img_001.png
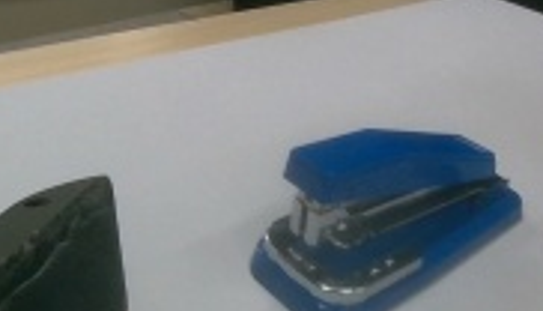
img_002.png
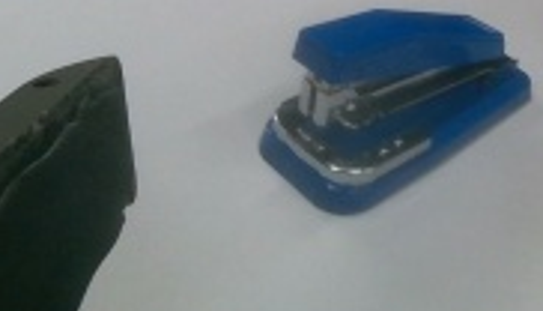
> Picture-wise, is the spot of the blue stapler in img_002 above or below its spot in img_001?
above
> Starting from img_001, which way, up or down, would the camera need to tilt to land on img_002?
down
